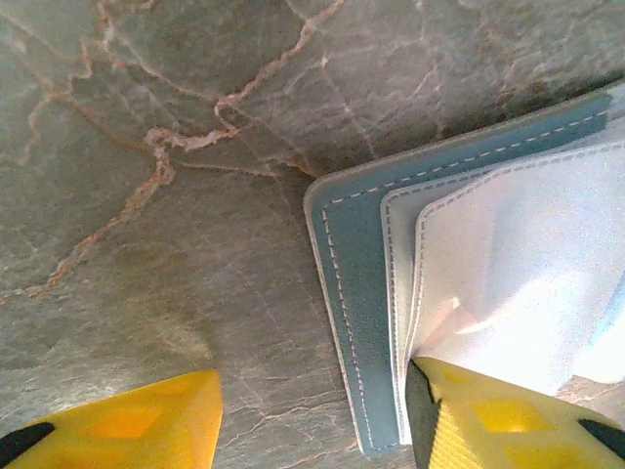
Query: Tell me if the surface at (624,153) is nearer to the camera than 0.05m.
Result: No.
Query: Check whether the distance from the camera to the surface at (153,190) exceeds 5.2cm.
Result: Yes.
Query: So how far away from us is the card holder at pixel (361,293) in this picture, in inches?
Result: About 3.5in.
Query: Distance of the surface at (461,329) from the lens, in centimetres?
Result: About 9.5cm.
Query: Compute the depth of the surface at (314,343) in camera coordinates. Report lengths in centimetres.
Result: About 10.1cm.
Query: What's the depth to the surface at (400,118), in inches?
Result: About 2.7in.
